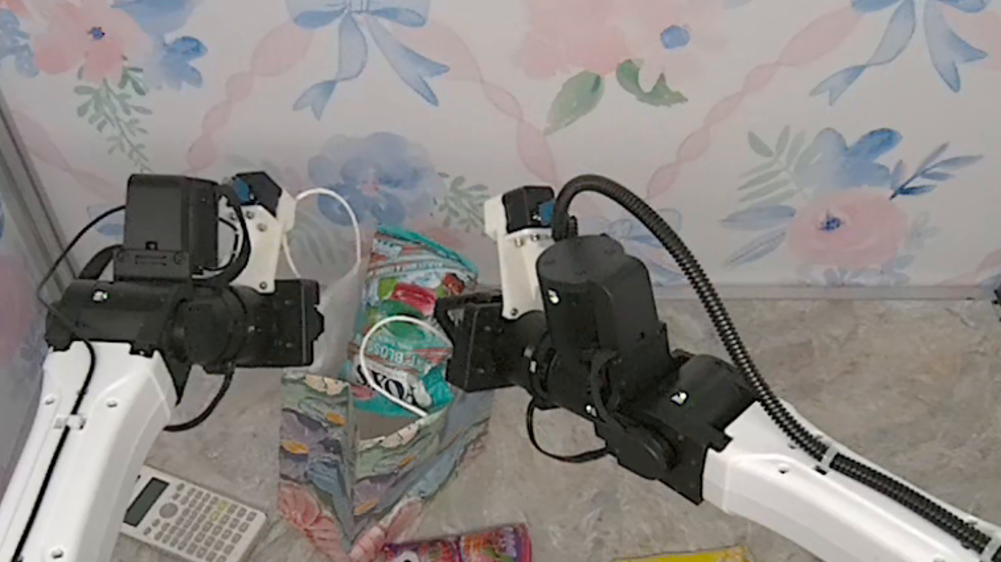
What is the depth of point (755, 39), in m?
1.010
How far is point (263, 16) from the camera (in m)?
0.992
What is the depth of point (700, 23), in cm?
100.1
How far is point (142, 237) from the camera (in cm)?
63.2
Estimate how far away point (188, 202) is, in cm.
64.4
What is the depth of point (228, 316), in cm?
69.2
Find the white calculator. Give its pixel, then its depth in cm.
(175, 516), 100.8 cm
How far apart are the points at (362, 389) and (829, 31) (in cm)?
61.9
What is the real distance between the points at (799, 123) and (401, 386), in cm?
58.0
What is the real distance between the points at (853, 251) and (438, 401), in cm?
67.8
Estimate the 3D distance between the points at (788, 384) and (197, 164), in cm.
72.5
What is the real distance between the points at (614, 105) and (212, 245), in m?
0.557
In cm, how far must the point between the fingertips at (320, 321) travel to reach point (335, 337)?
3.9
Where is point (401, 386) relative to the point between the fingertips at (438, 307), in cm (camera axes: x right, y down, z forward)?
-3.2, 6.4, 2.4
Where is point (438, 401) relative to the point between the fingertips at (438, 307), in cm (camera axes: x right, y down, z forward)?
-0.1, 7.6, 1.3
